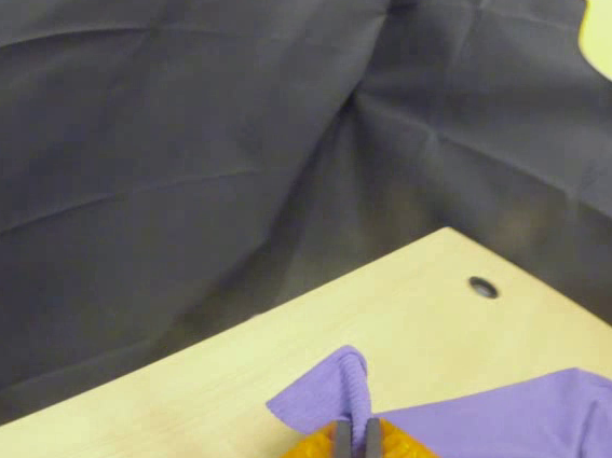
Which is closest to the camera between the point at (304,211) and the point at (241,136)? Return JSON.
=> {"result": "point at (241,136)"}
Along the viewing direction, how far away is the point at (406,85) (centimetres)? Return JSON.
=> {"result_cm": 80.6}
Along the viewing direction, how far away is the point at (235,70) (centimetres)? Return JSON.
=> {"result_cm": 72.4}
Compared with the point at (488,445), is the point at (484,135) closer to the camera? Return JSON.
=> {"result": false}
